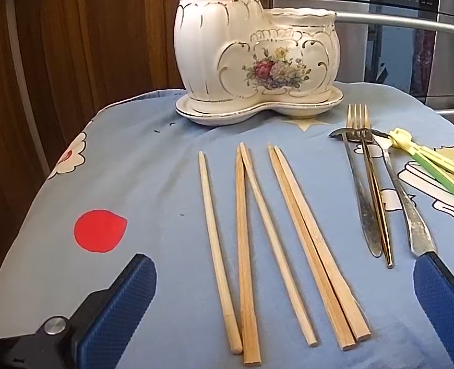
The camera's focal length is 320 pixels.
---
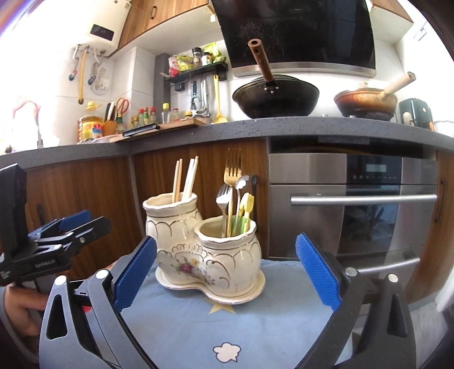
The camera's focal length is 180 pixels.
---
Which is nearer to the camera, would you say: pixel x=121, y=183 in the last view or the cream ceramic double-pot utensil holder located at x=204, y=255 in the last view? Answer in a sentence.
Looking at pixel x=121, y=183 in the last view and the cream ceramic double-pot utensil holder located at x=204, y=255 in the last view, the camera sits closer to the cream ceramic double-pot utensil holder located at x=204, y=255 in the last view.

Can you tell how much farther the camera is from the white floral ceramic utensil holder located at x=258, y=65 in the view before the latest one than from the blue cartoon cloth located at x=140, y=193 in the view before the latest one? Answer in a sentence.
The white floral ceramic utensil holder located at x=258, y=65 in the view before the latest one is more remote from the camera than the blue cartoon cloth located at x=140, y=193 in the view before the latest one by 2.3 in.

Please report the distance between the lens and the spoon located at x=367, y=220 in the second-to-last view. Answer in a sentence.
The scene depth at the spoon located at x=367, y=220 in the second-to-last view is 7.6 in.

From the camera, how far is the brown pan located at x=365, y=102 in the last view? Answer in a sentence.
The distance from the camera to the brown pan located at x=365, y=102 in the last view is 17.4 in.

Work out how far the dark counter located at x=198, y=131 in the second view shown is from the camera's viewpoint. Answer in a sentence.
Seen from the camera, the dark counter located at x=198, y=131 in the second view shown lies at a depth of 17.0 in.

